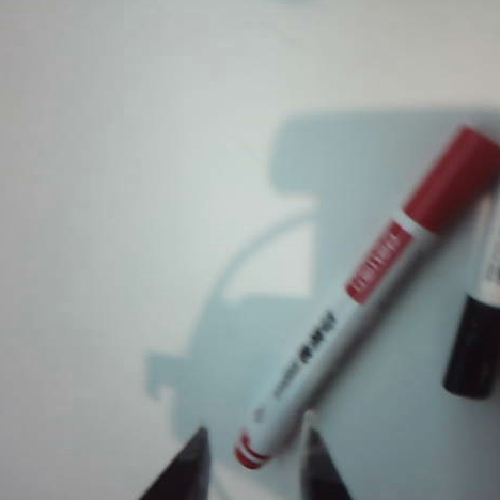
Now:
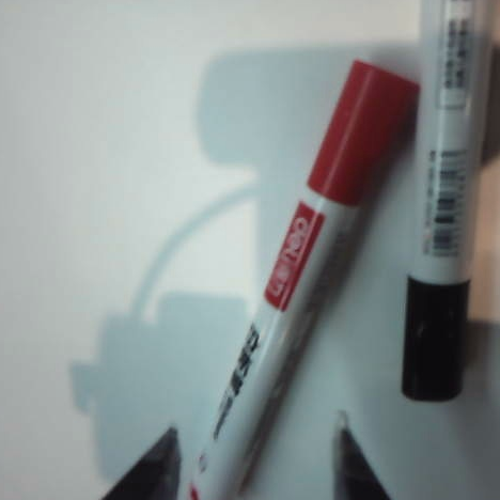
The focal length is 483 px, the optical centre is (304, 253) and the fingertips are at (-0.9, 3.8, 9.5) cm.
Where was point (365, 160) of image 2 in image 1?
[455, 201]
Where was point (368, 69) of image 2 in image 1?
[471, 135]
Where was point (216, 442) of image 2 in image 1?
[276, 400]
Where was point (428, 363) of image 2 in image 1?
[471, 367]
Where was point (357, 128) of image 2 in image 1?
[454, 176]
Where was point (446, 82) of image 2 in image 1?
out of view
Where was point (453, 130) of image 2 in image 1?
out of view
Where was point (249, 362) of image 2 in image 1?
[321, 340]
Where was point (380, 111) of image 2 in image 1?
[476, 167]
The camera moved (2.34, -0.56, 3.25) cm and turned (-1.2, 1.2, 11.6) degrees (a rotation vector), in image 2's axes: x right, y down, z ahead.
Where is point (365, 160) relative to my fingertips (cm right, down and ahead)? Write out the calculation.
Match in image 1: (455, 201)
Lens distortion: small
With the camera's turn undone = (455, 201) rotated by (1.2, -1.2, -11.6) degrees = (430, 163)
Shift in x = 430 − 365 = 65 px
Pixels from centre = 430 − 304 = 126 px
Depth = (focal length × move right − pixels from centre × move ahead) ÷ shift = (483 × 2.34 − 126 × 3.25) ÷ 65 = (1130.22 − 409.5) ÷ 65 = 720.72 ÷ 65 = 11.1 cm
Right of the camera = (x − centre x) × depth ÷ focal length = (365 − 304) × 11.1 ÷ 483 = 1.4 cm
Down from the camera = (y − centre y) × depth ÷ focal length = (160 − 253) × 11.1 ÷ 483 = -2.1 cm
Offset = (right, down, depth) − fingertips = (1.4, -2.1, 11.1) − (-0.9, 3.8, 9.5) = (2.3, -5.9, 1.6) cm
Would the fingertips close on that exact spot? no
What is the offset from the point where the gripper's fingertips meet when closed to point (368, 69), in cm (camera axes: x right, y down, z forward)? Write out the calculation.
Match in image 1: (471, 135)
Lens distortion: small
With the camera's turn undone = (471, 135) rotated by (1.2, -1.2, -11.6) degrees = (433, 95)
Shift in x = 433 − 368 = 65 px
Pixels from centre = 433 − 304 = 129 px
Depth = (focal length × move right − pixels from centre × move ahead) ÷ shift = (483 × 2.34 − 129 × 3.25) ÷ 65 = (1130.22 − 419.25) ÷ 65 = 710.97 ÷ 65 = 10.9 cm
Right of the camera = (x − centre x) × depth ÷ focal length = (368 − 304) × 10.9 ÷ 483 = 1.4 cm
Down from the camera = (y − centre y) × depth ÷ focal length = (69 − 253) × 10.9 ÷ 483 = -4.2 cm
Offset = (right, down, depth) − fingertips = (1.4, -4.2, 10.9) − (-0.9, 3.8, 9.5) = (2.3, -8.0, 1.4) cm
Would the fingertips close on that exact spot? no
